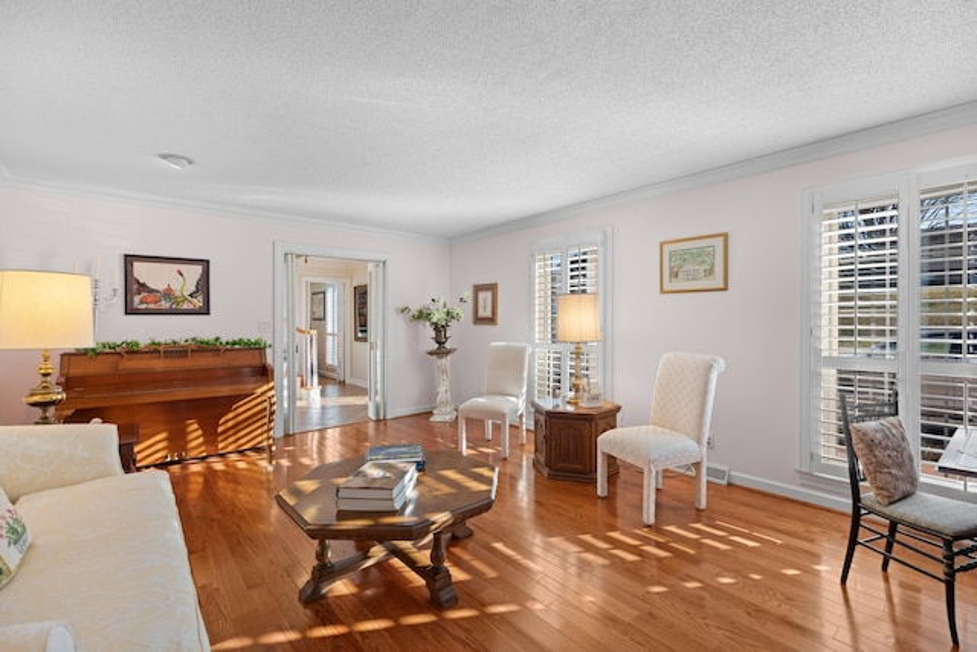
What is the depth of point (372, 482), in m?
2.080
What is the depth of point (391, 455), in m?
2.562
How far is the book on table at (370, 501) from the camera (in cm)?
199.4
